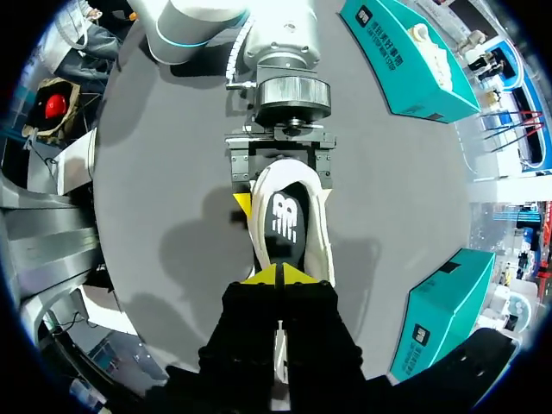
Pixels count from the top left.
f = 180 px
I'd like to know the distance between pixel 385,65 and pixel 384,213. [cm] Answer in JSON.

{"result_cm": 31.1}

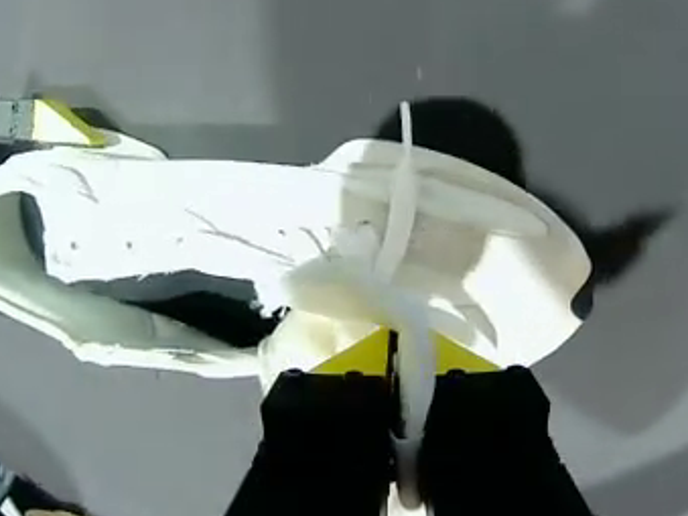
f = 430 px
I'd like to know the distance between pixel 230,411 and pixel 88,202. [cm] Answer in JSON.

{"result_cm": 14.7}

